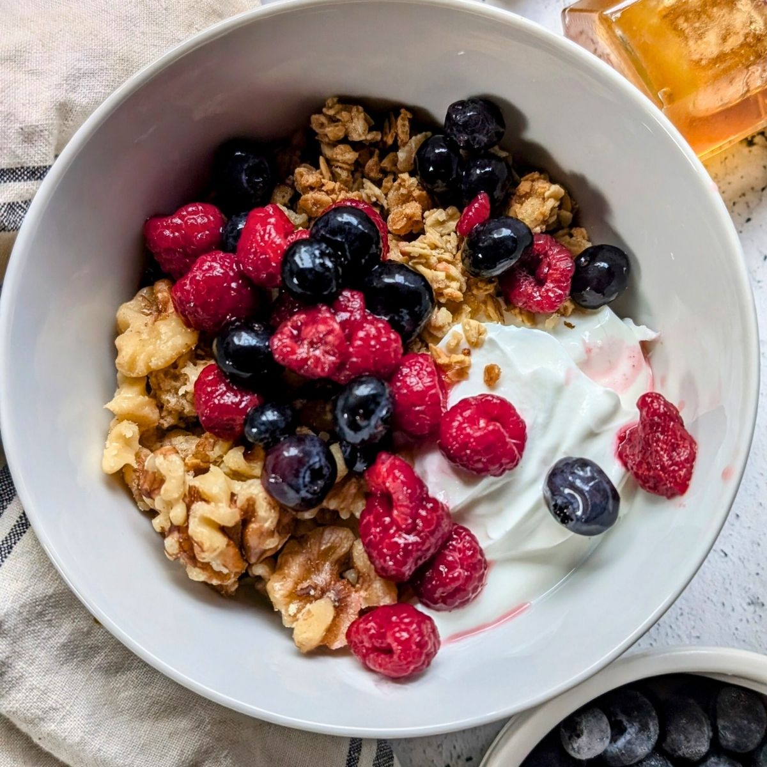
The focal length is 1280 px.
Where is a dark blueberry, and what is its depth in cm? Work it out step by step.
Position in the image: (399, 298)
Endpoints: (375, 268), (422, 329)
Size in pixels = sqrt((422 - 375)**2 + (329 - 268)**2) = 77 px
Actual size ~ 1.6 cm
Distance from the camera = focal length * actual size / size in pixels = 1280 * 1.6 / 77 = 26.6 cm
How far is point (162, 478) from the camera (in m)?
0.27
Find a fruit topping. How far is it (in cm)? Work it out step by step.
Position in the image: (659, 448)
Endpoints: (647, 392), (668, 497)
Size in pixels = sqrt((668 - 647)**2 + (497 - 392)**2) = 107 px
Actual size ~ 2.2 cm
Distance from the camera = focal length * actual size / size in pixels = 1280 * 2.2 / 107 = 26.3 cm
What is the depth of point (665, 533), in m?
0.27
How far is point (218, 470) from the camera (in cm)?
26.6
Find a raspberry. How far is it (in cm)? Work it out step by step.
Position in the image: (399, 520)
Endpoints: (392, 456), (407, 578)
Size in pixels = sqrt((407 - 392)**2 + (578 - 456)**2) = 123 px
Actual size ~ 2.5 cm
Distance from the camera = focal length * actual size / size in pixels = 1280 * 2.5 / 123 = 26.0 cm
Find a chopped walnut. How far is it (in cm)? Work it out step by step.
Position in the image: (325, 586)
Endpoints: (298, 647), (350, 530)
Size in pixels = sqrt((350 - 298)**2 + (647 - 530)**2) = 128 px
Actual size ~ 2.7 cm
Distance from the camera = focal length * actual size / size in pixels = 1280 * 2.7 / 128 = 27.0 cm
